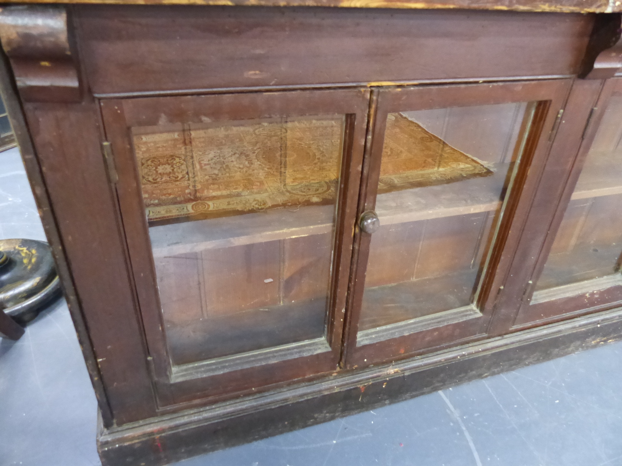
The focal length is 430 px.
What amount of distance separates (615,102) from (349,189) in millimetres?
770

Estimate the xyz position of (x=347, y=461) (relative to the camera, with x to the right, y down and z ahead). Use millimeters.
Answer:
(86, 543, 1021)

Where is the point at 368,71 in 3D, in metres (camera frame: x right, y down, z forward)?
(0.09, -0.26, 0.69)

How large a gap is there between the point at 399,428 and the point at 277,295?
18.2 inches

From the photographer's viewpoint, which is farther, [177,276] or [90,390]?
[90,390]

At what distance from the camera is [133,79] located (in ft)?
1.95

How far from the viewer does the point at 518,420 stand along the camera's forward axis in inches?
44.4

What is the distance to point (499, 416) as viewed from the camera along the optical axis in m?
1.14

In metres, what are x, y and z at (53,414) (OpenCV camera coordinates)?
(-0.65, 0.46, 1.09)

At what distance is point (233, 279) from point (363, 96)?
0.60 m

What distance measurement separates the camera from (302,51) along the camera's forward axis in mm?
646

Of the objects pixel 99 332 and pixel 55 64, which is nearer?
pixel 55 64

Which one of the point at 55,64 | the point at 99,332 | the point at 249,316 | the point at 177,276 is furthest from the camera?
the point at 249,316

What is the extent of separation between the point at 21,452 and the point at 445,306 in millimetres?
1079

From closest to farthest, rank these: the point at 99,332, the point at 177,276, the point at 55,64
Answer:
1. the point at 55,64
2. the point at 99,332
3. the point at 177,276

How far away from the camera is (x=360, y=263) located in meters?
0.90

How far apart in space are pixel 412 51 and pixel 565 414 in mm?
1032

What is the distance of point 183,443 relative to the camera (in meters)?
0.98

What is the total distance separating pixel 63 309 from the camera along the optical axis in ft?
4.67

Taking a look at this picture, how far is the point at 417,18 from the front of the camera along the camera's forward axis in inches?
26.5

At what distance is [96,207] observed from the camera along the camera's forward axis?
669 mm

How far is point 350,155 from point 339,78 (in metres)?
0.14

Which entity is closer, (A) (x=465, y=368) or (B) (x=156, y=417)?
(B) (x=156, y=417)
